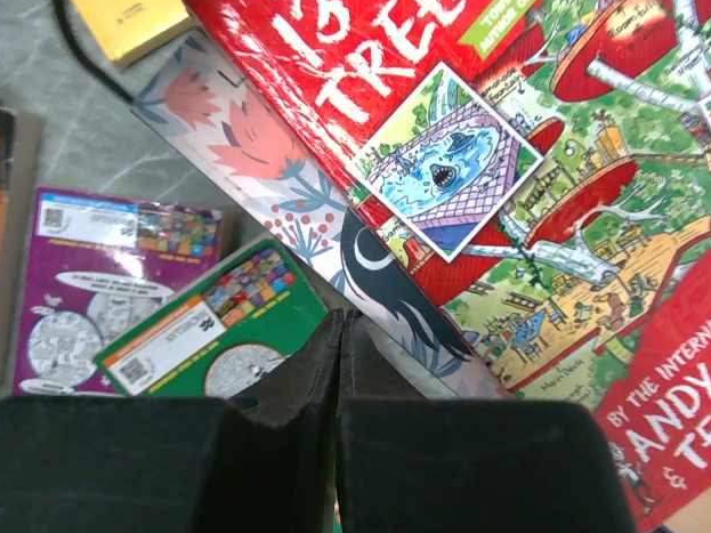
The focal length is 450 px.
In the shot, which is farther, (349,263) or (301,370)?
(349,263)

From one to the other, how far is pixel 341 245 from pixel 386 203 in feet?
0.069

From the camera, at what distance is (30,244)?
0.301m

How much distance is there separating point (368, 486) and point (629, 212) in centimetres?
12.2

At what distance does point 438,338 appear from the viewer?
0.438 feet

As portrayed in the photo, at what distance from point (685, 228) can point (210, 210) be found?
0.257 metres

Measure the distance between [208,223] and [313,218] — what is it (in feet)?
0.602

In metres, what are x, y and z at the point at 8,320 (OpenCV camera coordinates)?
(-0.242, 0.037, 0.312)

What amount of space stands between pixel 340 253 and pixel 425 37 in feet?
0.207

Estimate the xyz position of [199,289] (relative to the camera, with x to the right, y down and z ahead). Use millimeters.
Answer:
(-93, 14, 269)

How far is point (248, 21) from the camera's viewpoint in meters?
0.118

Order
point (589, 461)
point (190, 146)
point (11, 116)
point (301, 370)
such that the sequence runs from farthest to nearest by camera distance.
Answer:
point (11, 116) > point (190, 146) > point (301, 370) > point (589, 461)

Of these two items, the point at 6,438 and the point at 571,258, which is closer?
the point at 6,438

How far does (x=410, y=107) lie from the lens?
0.384ft

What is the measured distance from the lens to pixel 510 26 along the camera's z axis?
0.115 metres

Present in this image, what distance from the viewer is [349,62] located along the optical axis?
0.380 ft

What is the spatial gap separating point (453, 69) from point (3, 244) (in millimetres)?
329

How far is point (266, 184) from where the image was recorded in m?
0.135

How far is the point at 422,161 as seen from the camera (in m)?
0.119

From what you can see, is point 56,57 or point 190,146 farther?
point 56,57

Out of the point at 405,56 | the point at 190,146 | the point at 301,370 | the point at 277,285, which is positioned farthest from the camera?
the point at 277,285

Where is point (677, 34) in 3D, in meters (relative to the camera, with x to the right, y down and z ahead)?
(0.083, -0.060, 0.114)

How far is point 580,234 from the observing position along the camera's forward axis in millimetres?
122
